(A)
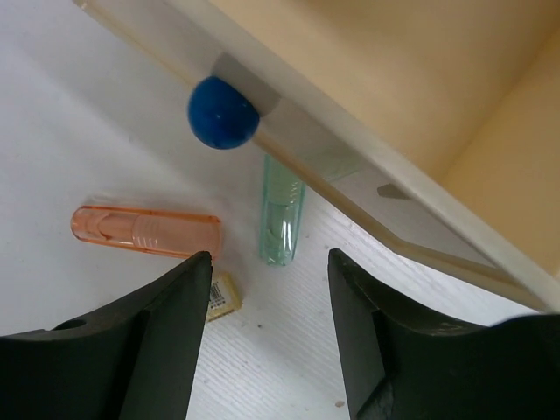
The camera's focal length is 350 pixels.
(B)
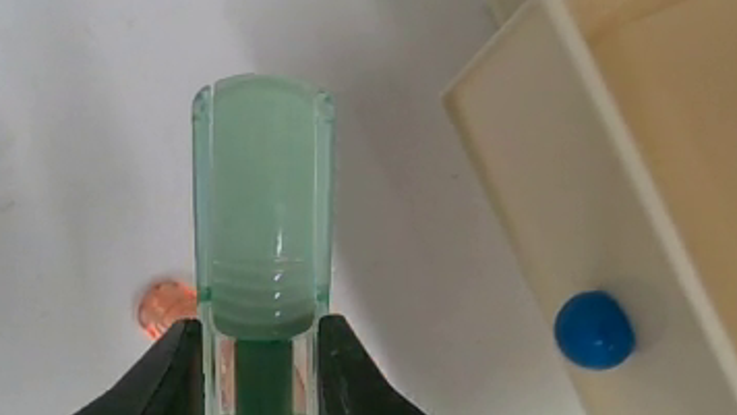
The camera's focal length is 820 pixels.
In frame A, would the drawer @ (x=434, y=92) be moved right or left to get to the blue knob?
Left.
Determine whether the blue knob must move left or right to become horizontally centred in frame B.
Left.
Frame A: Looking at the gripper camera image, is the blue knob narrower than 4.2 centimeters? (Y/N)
Y.
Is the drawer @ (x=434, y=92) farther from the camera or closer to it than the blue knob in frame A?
Farther.
